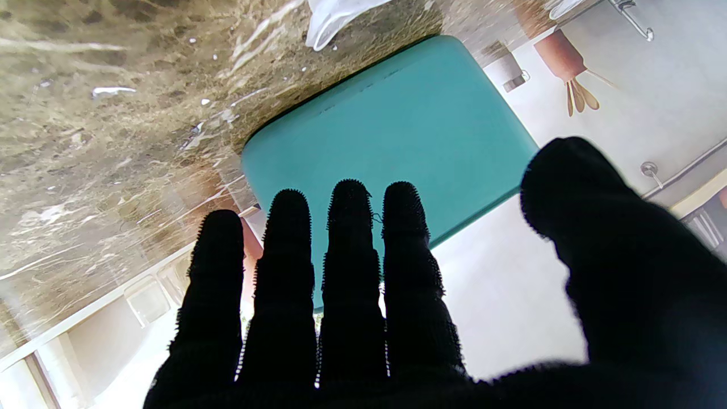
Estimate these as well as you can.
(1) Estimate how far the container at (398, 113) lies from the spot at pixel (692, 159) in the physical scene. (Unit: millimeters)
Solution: I'd say 772 millimeters.
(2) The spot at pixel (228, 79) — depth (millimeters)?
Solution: Roughly 167 millimeters from the viewpoint.
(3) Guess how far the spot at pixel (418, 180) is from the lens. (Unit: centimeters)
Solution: The spot at pixel (418, 180) sits about 24.2 centimeters away.
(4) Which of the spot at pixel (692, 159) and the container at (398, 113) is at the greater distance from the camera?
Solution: The more distant is the spot at pixel (692, 159).
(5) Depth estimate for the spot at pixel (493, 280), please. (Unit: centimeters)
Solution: It's roughly 61.3 centimeters from the lens.
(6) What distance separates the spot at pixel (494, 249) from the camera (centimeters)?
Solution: Around 61.9 centimeters.
